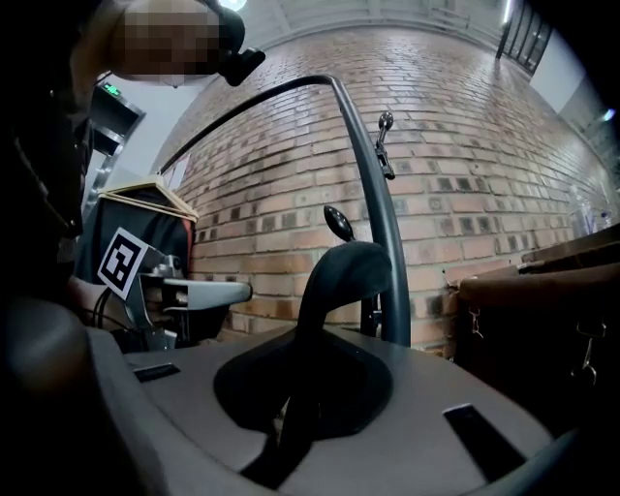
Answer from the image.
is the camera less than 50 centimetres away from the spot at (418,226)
Yes.

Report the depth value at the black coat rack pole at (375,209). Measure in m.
0.124 metres from the camera.

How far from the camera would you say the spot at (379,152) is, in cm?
Close to 13.9 centimetres.

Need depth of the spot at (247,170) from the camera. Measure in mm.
Close to 526 millimetres.

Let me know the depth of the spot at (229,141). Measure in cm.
It's roughly 63.1 centimetres from the lens.

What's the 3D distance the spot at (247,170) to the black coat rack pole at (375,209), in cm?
About 57.8 centimetres apart.

